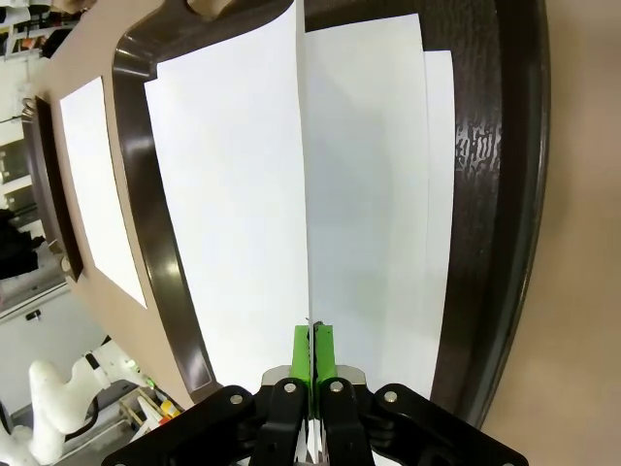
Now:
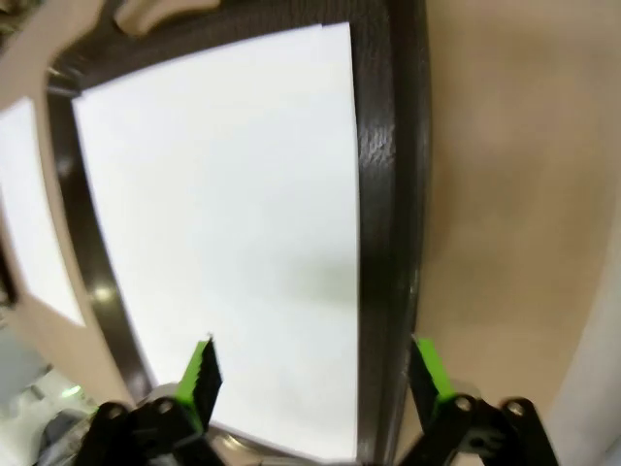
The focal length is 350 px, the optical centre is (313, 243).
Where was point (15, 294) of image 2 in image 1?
[82, 266]
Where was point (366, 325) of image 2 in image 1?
[442, 352]
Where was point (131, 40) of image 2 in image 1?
[204, 20]
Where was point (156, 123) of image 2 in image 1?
[231, 111]
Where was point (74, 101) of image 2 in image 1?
[145, 83]
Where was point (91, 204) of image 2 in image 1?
[159, 188]
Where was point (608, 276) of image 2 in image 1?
out of view
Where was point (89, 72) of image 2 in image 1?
[160, 53]
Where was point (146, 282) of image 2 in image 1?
[211, 274]
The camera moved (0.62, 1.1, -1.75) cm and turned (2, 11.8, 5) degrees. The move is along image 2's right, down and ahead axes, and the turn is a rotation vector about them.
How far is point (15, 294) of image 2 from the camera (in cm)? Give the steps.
Match in image 1: (82, 266)
Lens distortion: too large to triangulate
Depth ≈ 52.2 cm
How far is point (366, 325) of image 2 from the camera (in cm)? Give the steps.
Match in image 1: (442, 352)
Lens distortion: too large to triangulate
Depth ≈ 19.1 cm
